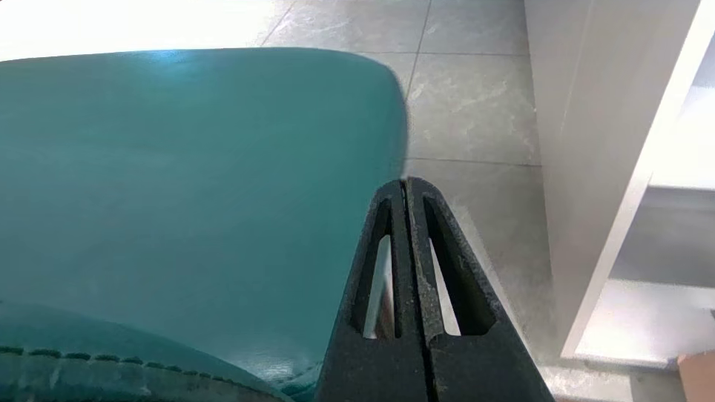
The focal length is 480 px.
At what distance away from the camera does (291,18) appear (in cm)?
200.4

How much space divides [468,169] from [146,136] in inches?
40.95

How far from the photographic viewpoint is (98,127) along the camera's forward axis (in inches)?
12.56

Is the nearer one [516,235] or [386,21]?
[516,235]

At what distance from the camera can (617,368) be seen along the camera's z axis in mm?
803

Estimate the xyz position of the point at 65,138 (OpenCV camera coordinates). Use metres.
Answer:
(-0.189, -0.041, 0.313)

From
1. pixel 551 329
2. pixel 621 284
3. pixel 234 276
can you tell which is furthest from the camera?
pixel 551 329

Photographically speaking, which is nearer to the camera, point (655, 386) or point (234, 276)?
point (234, 276)

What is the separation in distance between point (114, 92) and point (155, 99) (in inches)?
1.37

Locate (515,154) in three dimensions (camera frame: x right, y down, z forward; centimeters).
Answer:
(42.8, -12.6, 128.6)

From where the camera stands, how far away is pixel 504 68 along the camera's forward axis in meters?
1.576

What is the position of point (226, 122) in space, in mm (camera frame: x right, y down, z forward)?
(-86, -52, 317)

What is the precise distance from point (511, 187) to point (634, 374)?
52.8 cm

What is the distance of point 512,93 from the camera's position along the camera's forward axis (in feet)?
4.832

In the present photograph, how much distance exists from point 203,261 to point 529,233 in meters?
0.971

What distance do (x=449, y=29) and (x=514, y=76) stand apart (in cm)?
39.3

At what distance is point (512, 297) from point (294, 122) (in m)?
0.787

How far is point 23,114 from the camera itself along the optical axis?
1.087 ft

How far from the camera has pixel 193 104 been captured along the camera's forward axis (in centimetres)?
33.3

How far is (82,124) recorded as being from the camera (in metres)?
0.322

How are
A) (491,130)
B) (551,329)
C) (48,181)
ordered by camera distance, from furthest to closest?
(491,130) → (551,329) → (48,181)

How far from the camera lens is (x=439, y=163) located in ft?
4.239

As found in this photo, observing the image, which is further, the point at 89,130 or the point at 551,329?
the point at 551,329
